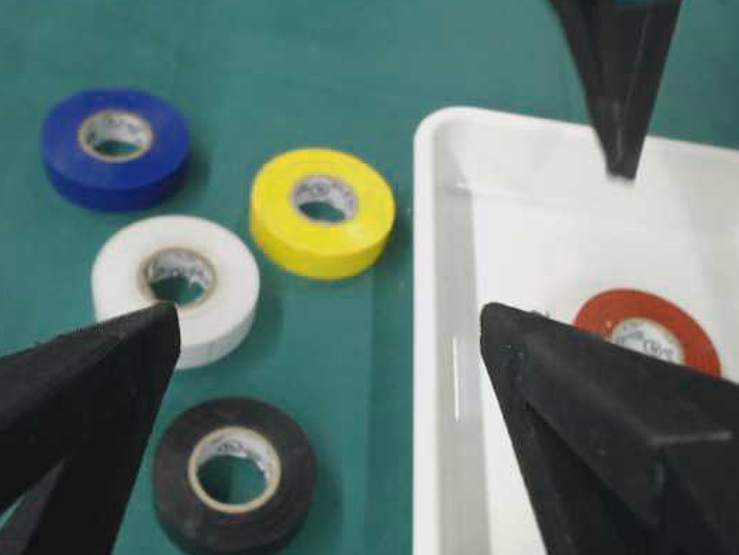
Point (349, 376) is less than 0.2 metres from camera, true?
Nope.
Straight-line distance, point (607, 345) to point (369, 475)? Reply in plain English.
The actual distance between point (607, 345) and point (369, 475) is close to 0.279 metres.
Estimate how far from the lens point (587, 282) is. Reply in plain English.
The z-distance from the camera to point (587, 282) is 0.481 metres.
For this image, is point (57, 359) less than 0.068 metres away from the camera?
Nope.
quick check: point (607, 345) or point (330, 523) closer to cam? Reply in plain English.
Out of point (607, 345) and point (330, 523), closest to the camera is point (607, 345).
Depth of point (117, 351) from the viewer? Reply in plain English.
The depth of point (117, 351) is 0.123 metres.
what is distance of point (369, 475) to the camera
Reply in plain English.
The distance from the camera to point (369, 475) comes out to 0.388 metres.
